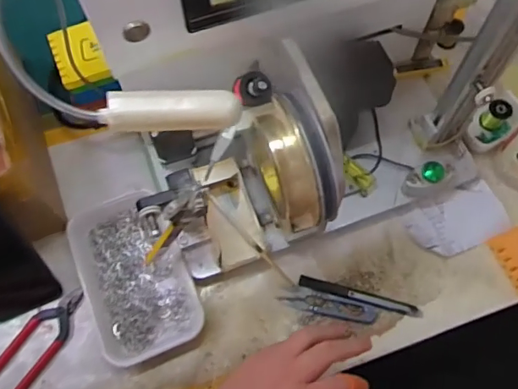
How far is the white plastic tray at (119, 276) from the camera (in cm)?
53.6
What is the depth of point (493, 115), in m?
0.58
